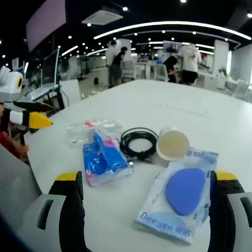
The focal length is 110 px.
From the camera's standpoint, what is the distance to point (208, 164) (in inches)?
7.39

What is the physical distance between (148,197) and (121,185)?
63mm

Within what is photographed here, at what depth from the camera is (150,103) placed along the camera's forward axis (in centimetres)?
53.7

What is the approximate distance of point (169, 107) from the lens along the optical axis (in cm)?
47.6

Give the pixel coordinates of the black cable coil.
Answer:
[138, 142]

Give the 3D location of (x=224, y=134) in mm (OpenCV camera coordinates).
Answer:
(336, 33, 272)

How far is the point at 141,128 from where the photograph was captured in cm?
35.7

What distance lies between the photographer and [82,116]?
1.555ft

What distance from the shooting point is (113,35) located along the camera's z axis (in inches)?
167.12

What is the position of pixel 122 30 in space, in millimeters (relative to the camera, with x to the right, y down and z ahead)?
(-431, -4433, 3810)

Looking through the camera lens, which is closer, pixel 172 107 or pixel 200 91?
pixel 172 107

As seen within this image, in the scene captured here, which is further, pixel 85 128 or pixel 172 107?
pixel 172 107

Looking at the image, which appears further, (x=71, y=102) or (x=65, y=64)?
(x=65, y=64)

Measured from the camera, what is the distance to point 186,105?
1.598 ft

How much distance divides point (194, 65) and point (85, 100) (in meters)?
2.44

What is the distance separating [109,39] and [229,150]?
621.9 centimetres

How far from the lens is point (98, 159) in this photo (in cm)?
25.1

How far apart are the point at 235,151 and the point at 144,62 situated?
3.50 m
